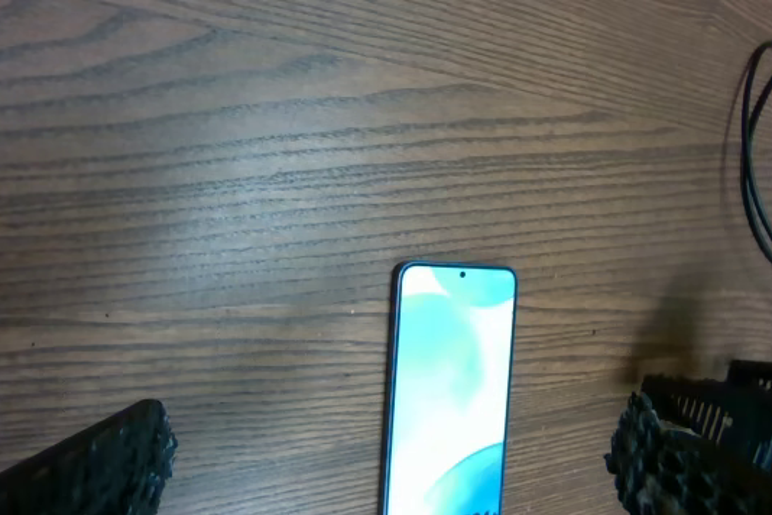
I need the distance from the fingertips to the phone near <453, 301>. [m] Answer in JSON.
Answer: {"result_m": 0.16}
